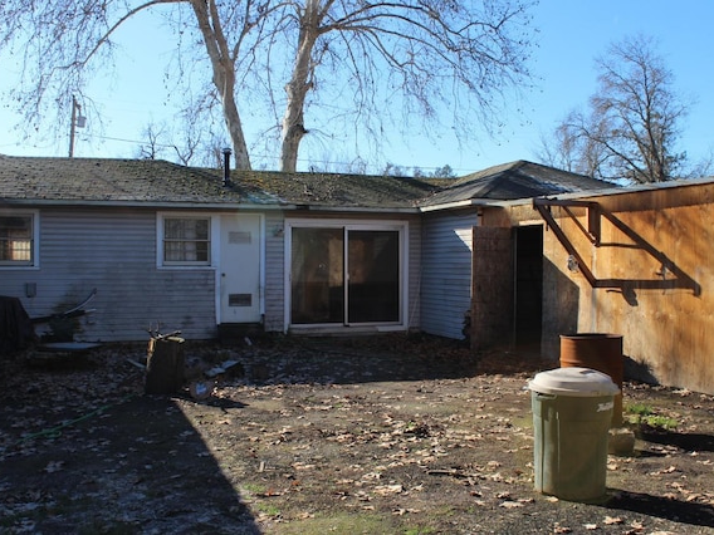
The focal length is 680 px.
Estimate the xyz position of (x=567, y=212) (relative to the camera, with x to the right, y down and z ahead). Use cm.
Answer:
(342, -89, 1099)

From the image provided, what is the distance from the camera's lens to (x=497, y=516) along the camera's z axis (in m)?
4.62

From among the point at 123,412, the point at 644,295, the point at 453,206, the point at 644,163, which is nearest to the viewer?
the point at 123,412

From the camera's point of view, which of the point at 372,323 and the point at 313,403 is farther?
the point at 372,323

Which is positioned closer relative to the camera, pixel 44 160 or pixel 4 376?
pixel 4 376

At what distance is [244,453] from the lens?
20.6 feet

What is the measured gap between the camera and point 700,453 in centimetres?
609

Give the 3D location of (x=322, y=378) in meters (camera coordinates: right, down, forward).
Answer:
(-0.53, 1.69, 10.36)

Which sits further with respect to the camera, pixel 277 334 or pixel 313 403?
pixel 277 334

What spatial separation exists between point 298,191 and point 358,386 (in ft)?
21.1

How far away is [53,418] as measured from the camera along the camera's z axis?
7746mm

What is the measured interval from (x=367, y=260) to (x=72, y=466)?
9415 millimetres

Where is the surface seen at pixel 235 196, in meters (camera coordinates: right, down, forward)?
(-2.48, -1.45, 13.97)

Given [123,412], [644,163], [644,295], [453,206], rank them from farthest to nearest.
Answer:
[644,163] > [453,206] > [644,295] > [123,412]

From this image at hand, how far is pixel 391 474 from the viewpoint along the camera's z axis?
563cm

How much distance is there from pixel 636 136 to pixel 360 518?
38409mm

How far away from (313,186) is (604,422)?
11.5m

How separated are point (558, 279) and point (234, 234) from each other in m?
6.52

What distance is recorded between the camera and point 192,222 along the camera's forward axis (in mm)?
13784

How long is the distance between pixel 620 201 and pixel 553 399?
5.99m

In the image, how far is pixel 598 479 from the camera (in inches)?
193

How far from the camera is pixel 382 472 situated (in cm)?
567

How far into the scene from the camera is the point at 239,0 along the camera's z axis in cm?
2080
